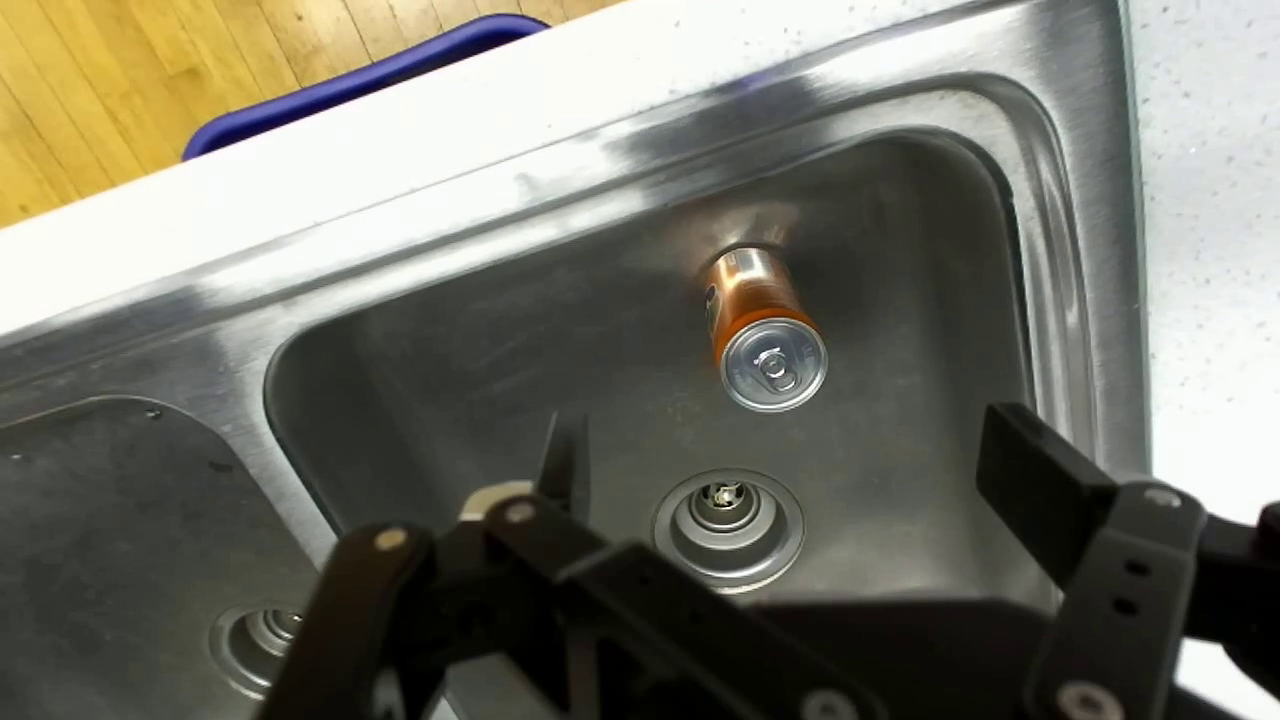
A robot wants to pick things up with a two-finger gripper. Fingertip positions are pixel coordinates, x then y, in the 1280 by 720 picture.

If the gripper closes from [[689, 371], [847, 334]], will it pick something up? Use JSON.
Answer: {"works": true}

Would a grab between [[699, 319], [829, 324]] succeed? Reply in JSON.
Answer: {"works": true}

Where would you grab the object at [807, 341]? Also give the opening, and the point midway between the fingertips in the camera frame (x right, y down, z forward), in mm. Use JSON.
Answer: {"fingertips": [[697, 359], [831, 313]], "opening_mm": 75, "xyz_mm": [62, -8, 391]}

